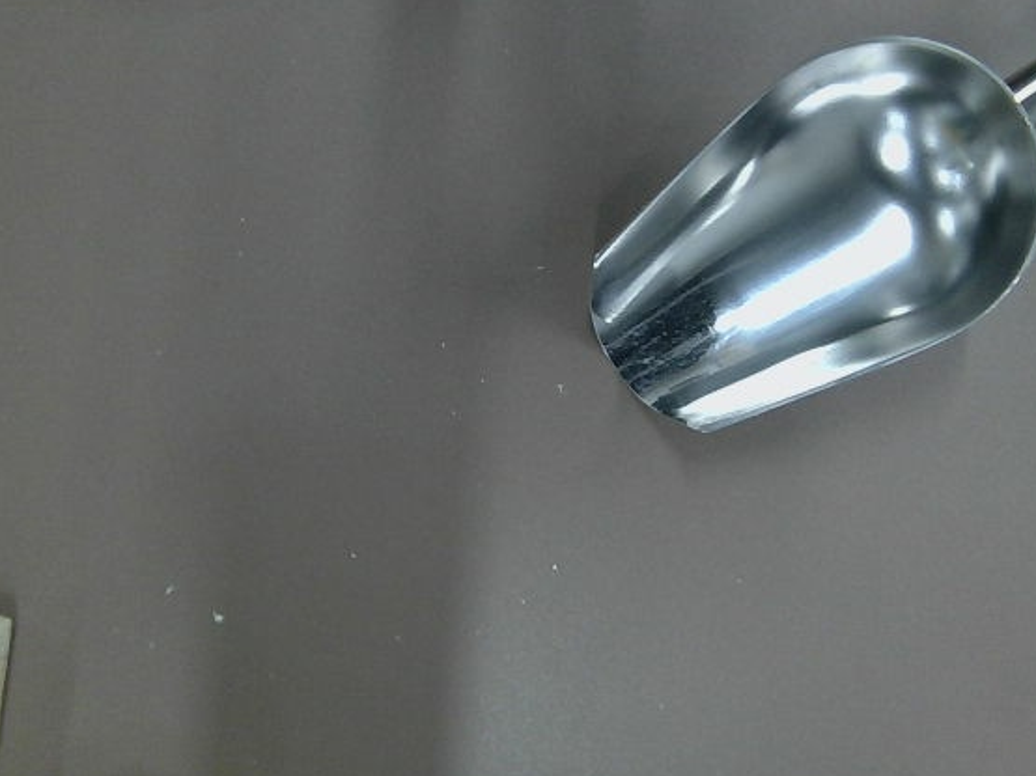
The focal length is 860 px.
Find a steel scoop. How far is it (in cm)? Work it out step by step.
Position in the image: (826, 241)
Endpoints: (846, 48), (956, 334)
Apparent span = √((956 − 846)² + (334 − 48)²) = 306 px
Physical span ≈ 9.5 cm
Depth = focal length × physical span ÷ apparent span = 860 × 9.5 ÷ 306 = 26.7 cm
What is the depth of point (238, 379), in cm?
29.9
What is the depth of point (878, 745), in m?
0.303
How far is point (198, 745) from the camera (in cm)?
29.7
